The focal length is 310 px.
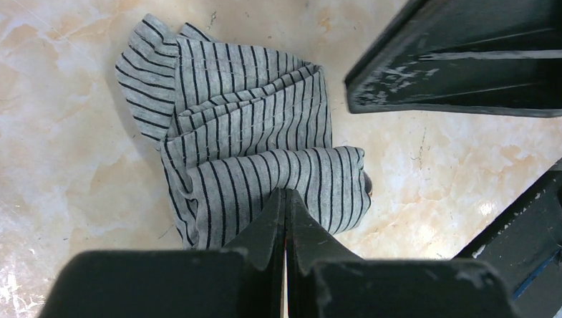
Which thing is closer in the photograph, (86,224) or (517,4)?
(517,4)

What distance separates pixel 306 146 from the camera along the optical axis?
171 mm

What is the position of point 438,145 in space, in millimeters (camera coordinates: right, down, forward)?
(123, -11, 238)

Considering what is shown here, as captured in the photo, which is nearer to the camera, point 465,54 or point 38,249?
point 465,54

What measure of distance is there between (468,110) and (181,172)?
12.5 cm

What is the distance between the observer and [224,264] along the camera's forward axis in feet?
0.115

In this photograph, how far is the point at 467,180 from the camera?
25.3 cm

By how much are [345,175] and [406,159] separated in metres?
0.090

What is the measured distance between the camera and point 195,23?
6.50 inches

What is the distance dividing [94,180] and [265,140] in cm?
8.4

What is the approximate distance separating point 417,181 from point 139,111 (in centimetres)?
19.4

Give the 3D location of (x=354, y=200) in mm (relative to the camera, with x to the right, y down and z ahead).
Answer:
(38, 21, 158)

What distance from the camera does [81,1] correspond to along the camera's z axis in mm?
145

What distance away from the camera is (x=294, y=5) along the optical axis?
18.8 cm

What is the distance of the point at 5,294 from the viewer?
136mm

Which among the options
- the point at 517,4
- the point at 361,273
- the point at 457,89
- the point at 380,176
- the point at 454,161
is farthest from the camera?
the point at 454,161

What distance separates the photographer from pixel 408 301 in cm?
3.2

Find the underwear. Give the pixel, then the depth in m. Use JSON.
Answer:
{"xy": [249, 150], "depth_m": 0.156}
